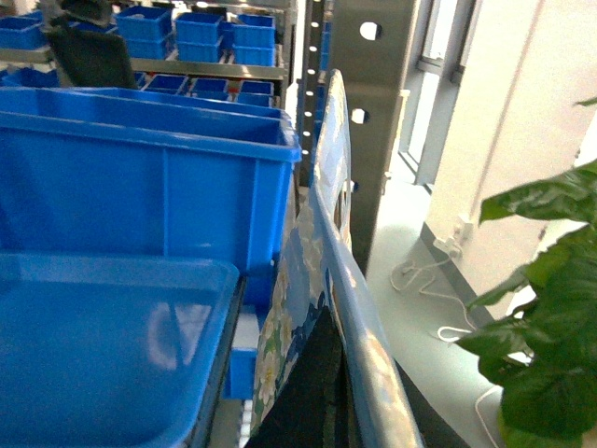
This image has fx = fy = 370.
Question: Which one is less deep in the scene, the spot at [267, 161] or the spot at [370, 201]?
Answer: The spot at [370, 201]

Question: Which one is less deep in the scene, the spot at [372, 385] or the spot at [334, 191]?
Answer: The spot at [372, 385]

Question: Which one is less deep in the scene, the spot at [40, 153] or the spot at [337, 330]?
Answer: The spot at [337, 330]

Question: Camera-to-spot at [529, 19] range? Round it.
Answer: About 140 centimetres

